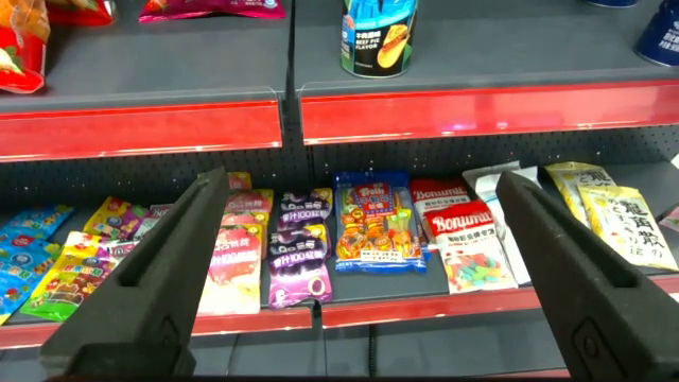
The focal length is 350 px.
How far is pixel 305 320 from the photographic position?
598 millimetres

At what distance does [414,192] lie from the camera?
74.1 centimetres

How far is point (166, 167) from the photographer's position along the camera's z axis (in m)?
0.704

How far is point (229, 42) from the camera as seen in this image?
1.181 ft

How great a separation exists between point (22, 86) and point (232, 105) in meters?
0.186

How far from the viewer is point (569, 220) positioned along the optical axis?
98 millimetres

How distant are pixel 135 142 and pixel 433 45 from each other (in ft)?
0.957

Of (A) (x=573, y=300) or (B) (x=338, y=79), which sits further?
(B) (x=338, y=79)

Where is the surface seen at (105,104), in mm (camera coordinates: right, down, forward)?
(-197, -80, 283)

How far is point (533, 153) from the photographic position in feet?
2.577

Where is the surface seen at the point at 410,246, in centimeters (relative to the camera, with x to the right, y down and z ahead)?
(12.5, 8.5, 63.0)

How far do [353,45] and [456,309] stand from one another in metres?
0.505

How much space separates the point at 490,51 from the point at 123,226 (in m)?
0.720

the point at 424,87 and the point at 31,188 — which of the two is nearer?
the point at 424,87

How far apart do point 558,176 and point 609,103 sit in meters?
0.541

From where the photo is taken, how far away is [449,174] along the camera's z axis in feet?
2.616

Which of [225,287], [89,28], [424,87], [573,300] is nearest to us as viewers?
[573,300]

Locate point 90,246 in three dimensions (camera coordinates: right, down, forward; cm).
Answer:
(-48.8, 8.9, 66.1)

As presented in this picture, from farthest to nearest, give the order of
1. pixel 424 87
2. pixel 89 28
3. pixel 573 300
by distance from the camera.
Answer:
pixel 89 28 > pixel 424 87 > pixel 573 300

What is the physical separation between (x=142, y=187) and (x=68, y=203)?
0.569 feet

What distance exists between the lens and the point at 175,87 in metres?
0.294

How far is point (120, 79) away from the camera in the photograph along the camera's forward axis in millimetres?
310

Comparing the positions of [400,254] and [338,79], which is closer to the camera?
[338,79]
